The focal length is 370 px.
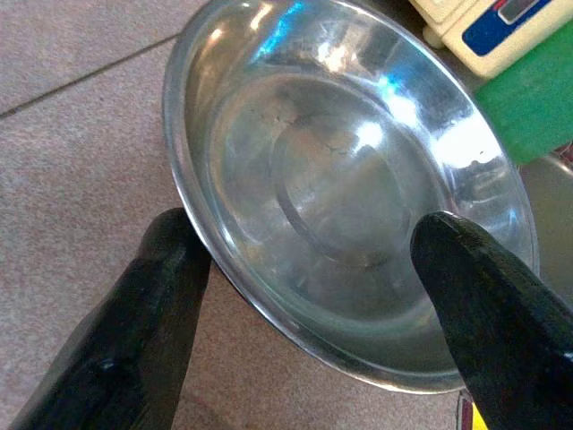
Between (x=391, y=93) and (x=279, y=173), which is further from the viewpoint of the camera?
(x=391, y=93)

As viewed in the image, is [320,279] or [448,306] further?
[320,279]

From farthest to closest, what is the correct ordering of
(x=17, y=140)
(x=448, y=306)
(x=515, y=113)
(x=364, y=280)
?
(x=515, y=113), (x=364, y=280), (x=17, y=140), (x=448, y=306)

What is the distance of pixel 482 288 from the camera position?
0.070 meters

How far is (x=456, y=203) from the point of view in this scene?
179mm

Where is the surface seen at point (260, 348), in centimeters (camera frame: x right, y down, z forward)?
(-0.9, 4.2, 11.4)

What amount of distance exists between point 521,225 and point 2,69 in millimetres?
215

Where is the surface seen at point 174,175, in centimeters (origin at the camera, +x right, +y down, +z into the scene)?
(-2.6, -0.9, 8.3)

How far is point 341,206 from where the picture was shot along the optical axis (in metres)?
0.150

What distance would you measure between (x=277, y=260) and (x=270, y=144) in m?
0.049

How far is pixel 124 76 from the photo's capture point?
134 millimetres

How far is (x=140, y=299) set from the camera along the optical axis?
2.45 inches

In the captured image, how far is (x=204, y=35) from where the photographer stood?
115 mm

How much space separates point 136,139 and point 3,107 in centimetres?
3.9

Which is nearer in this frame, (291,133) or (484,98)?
(291,133)

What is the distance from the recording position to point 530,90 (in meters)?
0.214

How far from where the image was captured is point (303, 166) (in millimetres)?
150

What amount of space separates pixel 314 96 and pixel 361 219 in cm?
6.1

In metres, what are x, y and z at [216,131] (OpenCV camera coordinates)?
(-0.027, -0.031, 0.133)

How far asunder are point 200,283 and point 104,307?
0.091 ft

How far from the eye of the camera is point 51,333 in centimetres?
9.4

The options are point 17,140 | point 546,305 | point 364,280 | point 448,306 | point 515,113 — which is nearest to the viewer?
point 546,305
